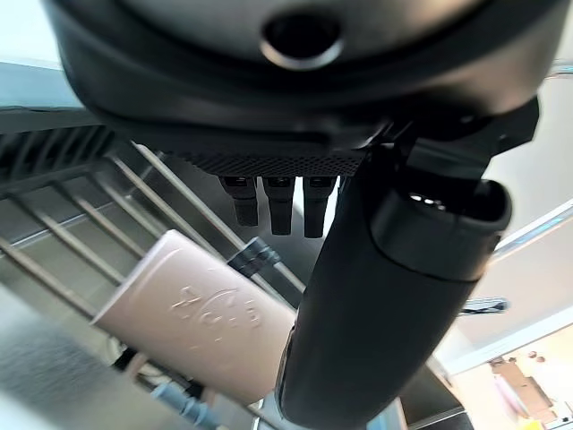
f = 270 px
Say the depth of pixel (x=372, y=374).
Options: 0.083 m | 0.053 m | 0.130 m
0.083 m

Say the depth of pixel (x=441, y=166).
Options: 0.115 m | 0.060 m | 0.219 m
0.060 m

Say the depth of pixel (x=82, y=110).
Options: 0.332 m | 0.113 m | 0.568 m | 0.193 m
0.193 m

